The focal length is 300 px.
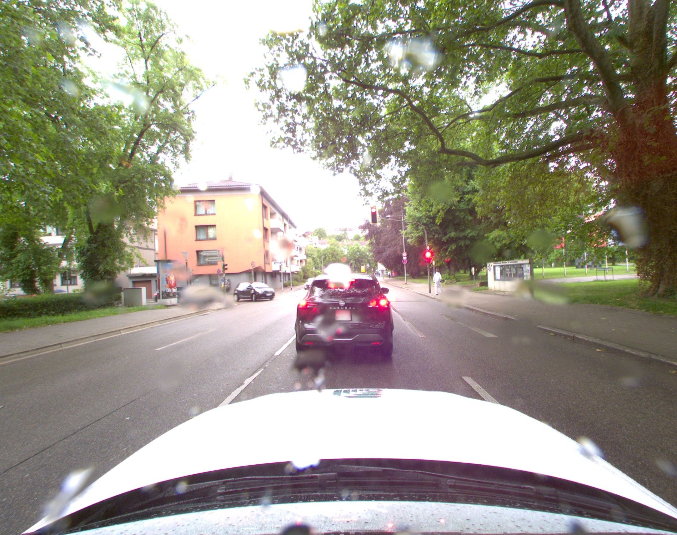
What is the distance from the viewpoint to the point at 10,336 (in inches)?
378

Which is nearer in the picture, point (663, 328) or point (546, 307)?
point (663, 328)

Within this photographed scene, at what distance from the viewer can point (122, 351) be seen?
292 inches

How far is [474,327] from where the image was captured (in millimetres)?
8322

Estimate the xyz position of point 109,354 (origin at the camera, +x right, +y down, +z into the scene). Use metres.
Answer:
(-5.30, 2.00, 7.31)

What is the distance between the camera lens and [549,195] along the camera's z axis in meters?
16.6

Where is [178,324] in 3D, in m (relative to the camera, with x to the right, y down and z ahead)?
(-6.22, 2.21, 12.16)

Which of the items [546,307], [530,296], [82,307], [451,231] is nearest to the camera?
[546,307]

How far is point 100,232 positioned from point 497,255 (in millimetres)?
32402

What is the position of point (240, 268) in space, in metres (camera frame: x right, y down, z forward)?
(-10.80, 0.09, 34.47)

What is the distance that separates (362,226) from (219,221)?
112ft

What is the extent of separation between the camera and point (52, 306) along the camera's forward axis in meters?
15.3

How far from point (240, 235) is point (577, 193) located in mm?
30750

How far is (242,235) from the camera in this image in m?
34.6

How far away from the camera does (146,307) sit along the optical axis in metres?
17.3

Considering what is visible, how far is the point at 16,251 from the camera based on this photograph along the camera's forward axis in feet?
60.9

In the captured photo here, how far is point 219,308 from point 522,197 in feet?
55.1

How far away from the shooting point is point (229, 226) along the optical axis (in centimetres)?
3459

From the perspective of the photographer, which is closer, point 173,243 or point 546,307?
point 546,307

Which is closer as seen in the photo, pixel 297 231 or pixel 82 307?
pixel 82 307

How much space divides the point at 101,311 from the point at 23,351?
10.0 metres

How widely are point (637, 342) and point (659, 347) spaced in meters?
0.36

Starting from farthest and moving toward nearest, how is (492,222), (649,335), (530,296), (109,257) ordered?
(492,222) → (109,257) → (530,296) → (649,335)
